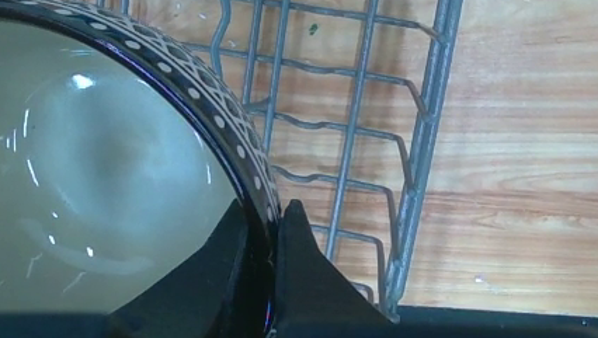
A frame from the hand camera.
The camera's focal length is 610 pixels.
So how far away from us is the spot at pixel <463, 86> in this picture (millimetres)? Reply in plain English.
Seen from the camera, the spot at pixel <463, 86> lies at a depth of 312 mm.

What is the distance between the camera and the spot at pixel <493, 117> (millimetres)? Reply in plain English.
Seen from the camera, the spot at pixel <493, 117> lies at a depth of 315 mm.

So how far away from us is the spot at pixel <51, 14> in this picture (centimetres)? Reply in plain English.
The camera is separated from the spot at pixel <51, 14> by 11.2 cm.

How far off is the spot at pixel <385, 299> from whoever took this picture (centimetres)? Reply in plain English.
The estimated depth of the spot at pixel <385, 299> from the camera is 32.1 cm.

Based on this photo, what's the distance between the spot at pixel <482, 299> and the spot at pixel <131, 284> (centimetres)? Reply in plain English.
In the real scene, the spot at pixel <482, 299> and the spot at pixel <131, 284> are separated by 22.9 cm, point to point.

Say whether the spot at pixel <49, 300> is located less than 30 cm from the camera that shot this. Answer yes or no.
yes

